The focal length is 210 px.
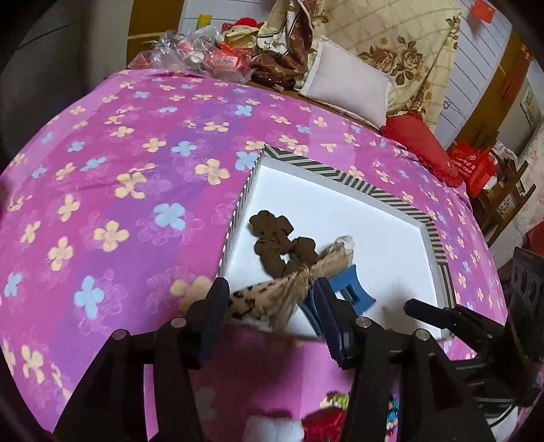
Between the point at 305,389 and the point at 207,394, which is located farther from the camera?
the point at 305,389

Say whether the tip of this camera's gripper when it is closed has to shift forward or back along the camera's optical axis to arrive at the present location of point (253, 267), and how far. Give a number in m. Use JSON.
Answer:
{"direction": "forward", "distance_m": 0.071}

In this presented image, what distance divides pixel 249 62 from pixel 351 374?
0.92 m

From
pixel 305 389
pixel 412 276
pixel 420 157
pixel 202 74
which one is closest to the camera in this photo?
pixel 305 389

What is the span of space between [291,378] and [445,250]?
0.41 metres

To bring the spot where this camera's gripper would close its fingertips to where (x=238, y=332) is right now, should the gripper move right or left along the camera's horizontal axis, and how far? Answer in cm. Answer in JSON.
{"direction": "left", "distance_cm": 2.9}

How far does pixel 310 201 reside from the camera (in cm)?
27.9

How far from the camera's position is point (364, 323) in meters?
0.07

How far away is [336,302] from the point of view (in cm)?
9.0

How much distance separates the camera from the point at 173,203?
0.22m

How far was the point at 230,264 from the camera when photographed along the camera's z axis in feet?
0.64

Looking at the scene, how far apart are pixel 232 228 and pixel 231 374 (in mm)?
128

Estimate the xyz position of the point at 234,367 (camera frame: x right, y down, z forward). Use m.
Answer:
(-0.031, 0.114, 0.144)

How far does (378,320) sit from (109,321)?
275mm

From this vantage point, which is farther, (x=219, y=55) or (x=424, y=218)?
(x=219, y=55)

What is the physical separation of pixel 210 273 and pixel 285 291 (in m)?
0.07

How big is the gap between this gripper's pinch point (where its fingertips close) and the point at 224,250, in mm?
51

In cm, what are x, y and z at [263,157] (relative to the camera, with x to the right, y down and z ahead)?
(-1.3, -9.9, 28.1)

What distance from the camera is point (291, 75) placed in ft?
2.09

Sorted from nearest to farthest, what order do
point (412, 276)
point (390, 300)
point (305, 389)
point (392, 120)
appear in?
point (305, 389)
point (390, 300)
point (412, 276)
point (392, 120)

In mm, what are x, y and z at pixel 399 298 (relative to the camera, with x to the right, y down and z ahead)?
(168, 92, 228)

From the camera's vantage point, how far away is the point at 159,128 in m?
0.29

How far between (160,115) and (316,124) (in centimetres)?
35.2

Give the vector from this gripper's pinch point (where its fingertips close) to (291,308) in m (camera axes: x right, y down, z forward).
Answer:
(0.015, 0.028, 0.026)

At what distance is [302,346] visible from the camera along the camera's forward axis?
0.554 ft

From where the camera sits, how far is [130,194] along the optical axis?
8.12 inches

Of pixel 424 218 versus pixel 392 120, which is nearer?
pixel 424 218
